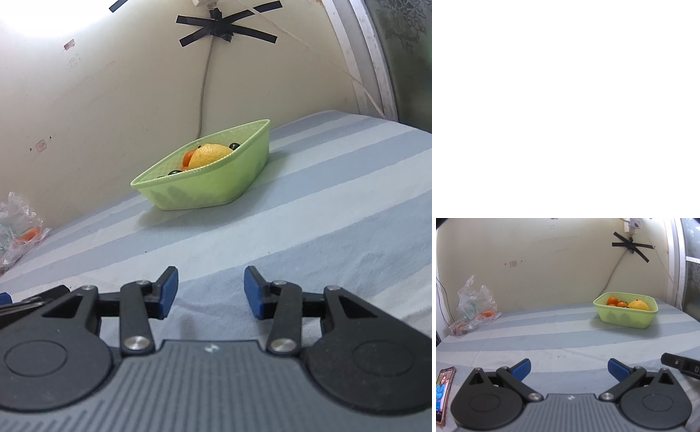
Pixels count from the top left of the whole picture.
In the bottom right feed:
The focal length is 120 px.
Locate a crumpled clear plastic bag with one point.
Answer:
(474, 306)

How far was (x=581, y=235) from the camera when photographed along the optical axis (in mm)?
375

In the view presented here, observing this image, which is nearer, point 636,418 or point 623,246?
point 636,418

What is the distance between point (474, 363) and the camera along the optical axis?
22.3cm

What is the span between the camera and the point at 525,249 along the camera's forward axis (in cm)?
39.3

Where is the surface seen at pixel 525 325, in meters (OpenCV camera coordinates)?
(-0.139, -0.018, 0.363)

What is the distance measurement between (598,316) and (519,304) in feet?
1.167

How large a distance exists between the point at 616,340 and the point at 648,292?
44.0 centimetres

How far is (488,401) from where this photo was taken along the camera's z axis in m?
0.047

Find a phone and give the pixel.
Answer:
(443, 390)

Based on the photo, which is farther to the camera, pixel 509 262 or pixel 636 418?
pixel 509 262

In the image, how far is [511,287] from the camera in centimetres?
47.2

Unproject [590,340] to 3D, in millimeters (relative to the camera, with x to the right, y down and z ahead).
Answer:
(41, 19, 264)

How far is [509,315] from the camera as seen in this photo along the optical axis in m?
0.495

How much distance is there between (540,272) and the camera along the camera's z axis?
1.481ft

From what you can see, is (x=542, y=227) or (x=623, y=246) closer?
(x=542, y=227)

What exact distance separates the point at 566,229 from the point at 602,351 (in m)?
0.468

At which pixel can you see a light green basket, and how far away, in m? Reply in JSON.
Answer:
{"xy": [626, 318], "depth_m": 0.277}

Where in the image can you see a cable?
(615,267)

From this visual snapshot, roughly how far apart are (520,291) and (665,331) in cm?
54.6

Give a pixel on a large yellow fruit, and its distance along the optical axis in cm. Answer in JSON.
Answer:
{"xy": [640, 305], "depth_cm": 26.5}

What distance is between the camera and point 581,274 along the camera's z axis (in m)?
0.464
